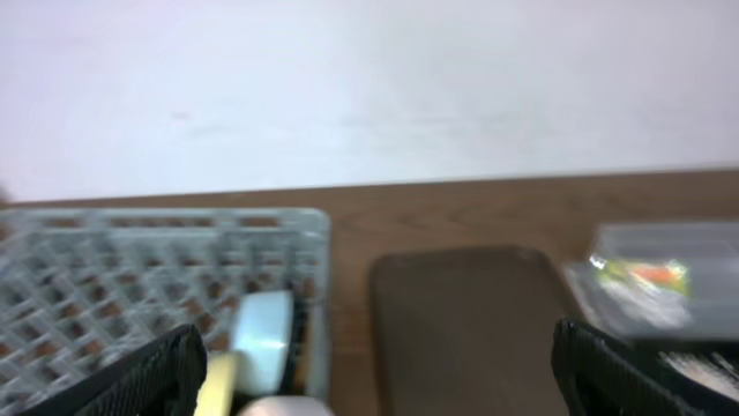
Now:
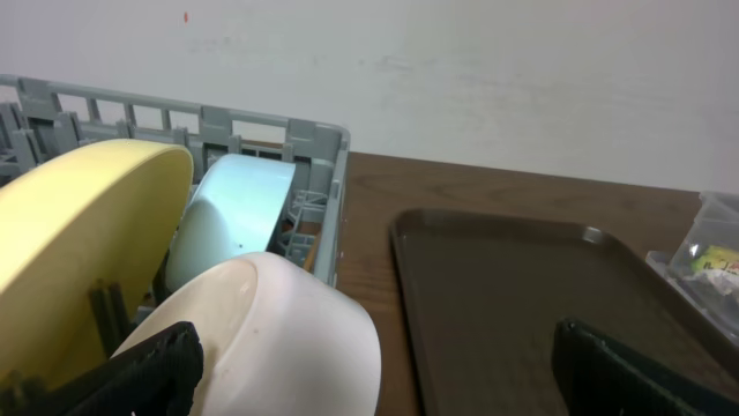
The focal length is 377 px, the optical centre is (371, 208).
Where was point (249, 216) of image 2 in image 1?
[267, 354]
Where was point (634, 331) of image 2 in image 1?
[536, 340]
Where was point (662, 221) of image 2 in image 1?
[592, 218]
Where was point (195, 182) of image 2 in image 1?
[219, 257]
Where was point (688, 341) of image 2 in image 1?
hidden
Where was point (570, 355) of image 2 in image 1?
on the gripper
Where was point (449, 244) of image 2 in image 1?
[411, 281]
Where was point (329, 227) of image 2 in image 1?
[315, 334]
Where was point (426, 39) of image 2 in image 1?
[381, 99]
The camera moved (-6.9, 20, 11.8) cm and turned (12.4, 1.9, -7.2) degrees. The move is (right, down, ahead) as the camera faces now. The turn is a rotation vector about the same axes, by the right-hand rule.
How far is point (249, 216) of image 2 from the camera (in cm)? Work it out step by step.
In image 1: (267, 354)
Lens distortion: small
Without the rotation = (267, 354) rotated by (-12.4, -1.9, 7.2) degrees = (215, 443)
Shift in y = 443 - 216 = 227 px
Pixels from centre = 443 - 208 = 235 px
Depth = (focal length * move down - pixels from centre * move ahead) / shift = (377 * 20 - 235 * 11.8) / 227 = (7540 - 2773) / 227 = 4767 / 227 = 21.0 cm
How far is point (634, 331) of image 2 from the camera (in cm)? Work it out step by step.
In image 1: (536, 340)
Lens distortion: small
Without the rotation = (536, 340) rotated by (-12.4, -1.9, 7.2) degrees = (514, 460)
Shift in y = 460 - 331 = 129 px
Pixels from centre = 460 - 208 = 252 px
Depth = (focal length * move down - pixels from centre * move ahead) / shift = (377 * 20 - 252 * 11.8) / 129 = (7540 - 2973.6) / 129 = 4566.4 / 129 = 35.4 cm
